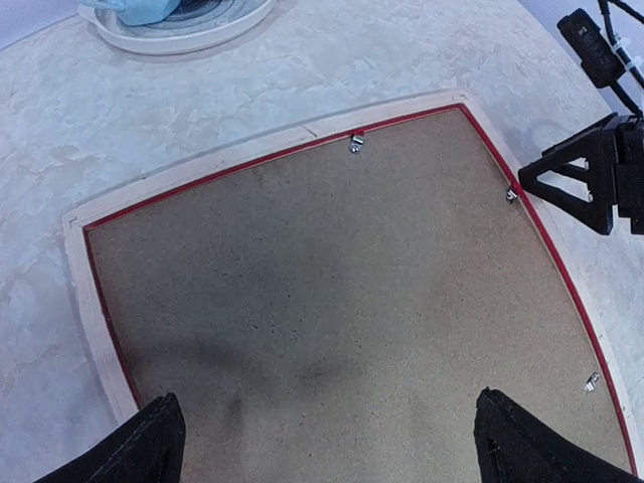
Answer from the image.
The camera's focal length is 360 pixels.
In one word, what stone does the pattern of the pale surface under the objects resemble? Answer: Marble
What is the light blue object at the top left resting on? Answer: A round white dish-like item
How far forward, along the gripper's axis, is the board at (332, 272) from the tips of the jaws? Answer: 11.8 centimeters.
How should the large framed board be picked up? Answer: Hold it firmly by opposite sides of its frame and lift it evenly, without pulling on the small metal clips.
